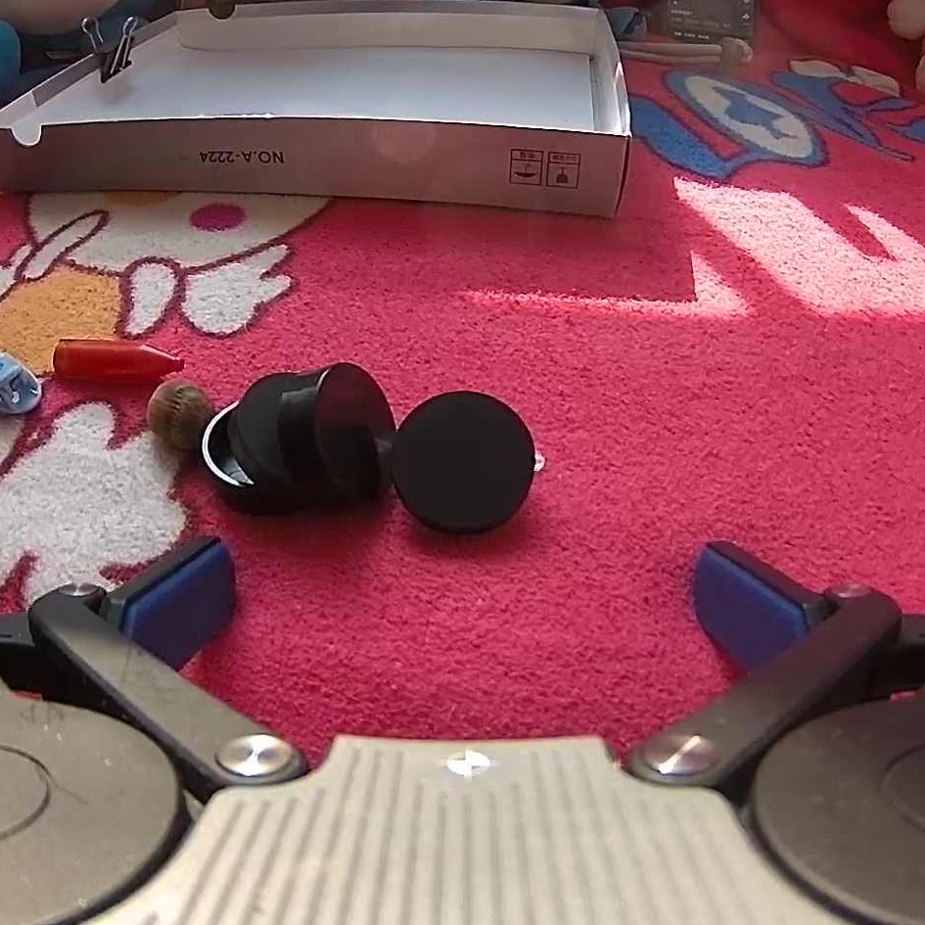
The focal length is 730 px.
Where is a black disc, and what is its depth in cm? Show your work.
Location: (460, 455)
Edges: (459, 534), (467, 392)
Span in the image = sqrt((467 - 459)^2 + (534 - 392)^2) = 142 px
Real span ≈ 3.3 cm
Depth = focal length * real span / span in the image = 730 * 3.3 / 142 = 17.0 cm
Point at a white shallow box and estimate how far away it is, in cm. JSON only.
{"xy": [379, 97], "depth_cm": 37.1}
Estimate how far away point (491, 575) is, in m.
0.155
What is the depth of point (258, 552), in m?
0.158
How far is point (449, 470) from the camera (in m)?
0.162
